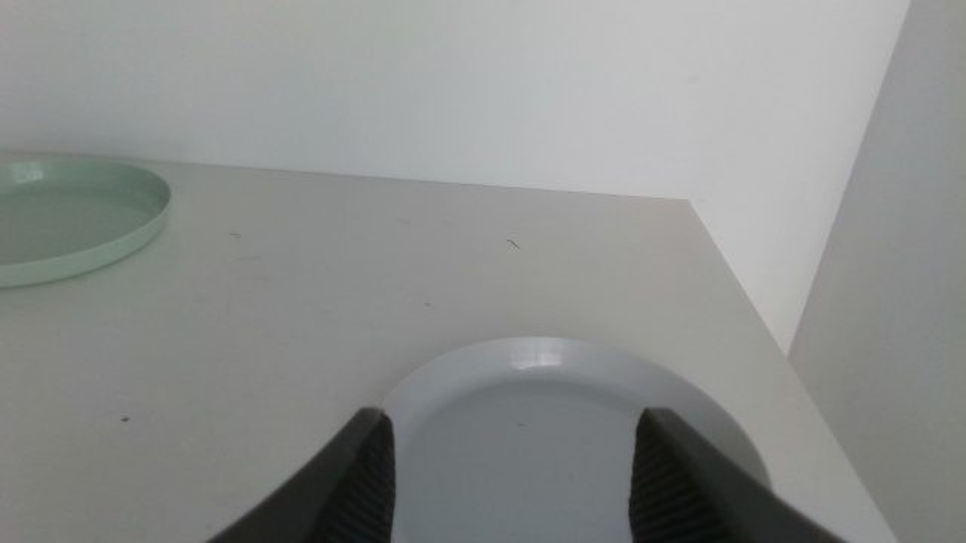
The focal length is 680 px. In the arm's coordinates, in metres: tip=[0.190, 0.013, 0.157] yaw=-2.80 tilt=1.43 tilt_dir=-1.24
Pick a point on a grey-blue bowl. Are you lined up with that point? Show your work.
Grey-blue bowl: at (551, 400)
Spot straight below the gripper: below the picture
Gap right in the picture: about 0.040 m
Gap up in the picture: about 0.206 m
Picture right, in the arm's axes = (cos(yaw), sin(yaw)) = (cos(-2.80), sin(-2.80)) = (-0.942, -0.335)
Picture up, in the arm's axes = (-sin(yaw), cos(yaw)) = (0.335, -0.942)
Move = gap right * picture right + gap up * picture up = 0.040 * (-0.942, -0.335) + 0.206 * (0.335, -0.942) = (0.031, -0.207) m
Target = tip + move = (0.190, 0.013) + (0.031, -0.207) = (0.221, -0.194) m
Length of the move = sqrt(0.031^2 + (-0.207)^2) = 0.209 m
Lined up (within 0.02 m)? 0.209 >= 0.02, so no
